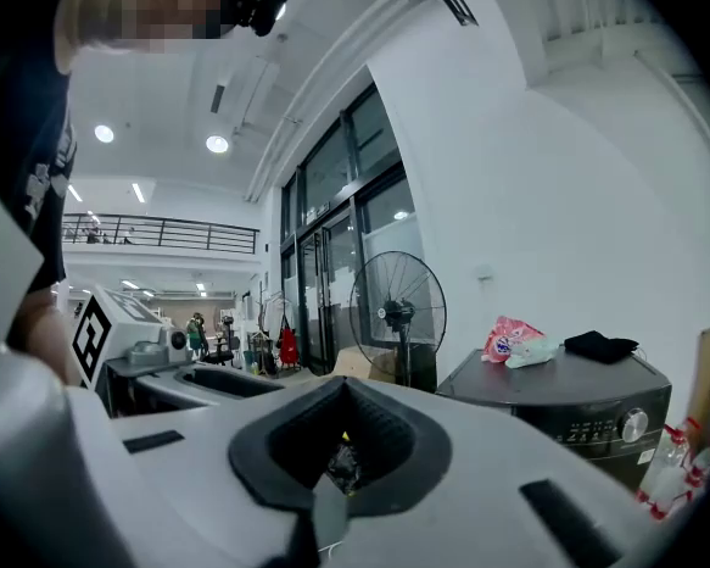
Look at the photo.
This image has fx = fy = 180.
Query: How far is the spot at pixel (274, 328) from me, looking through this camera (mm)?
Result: 3056 mm
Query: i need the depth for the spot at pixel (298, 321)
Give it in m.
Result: 3.106 m
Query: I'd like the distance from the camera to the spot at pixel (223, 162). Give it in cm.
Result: 298.9 cm
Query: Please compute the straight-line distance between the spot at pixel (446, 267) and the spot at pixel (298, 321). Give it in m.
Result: 2.607 m
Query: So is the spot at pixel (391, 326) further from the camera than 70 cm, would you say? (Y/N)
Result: Y
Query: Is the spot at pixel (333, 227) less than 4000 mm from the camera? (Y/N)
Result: Y
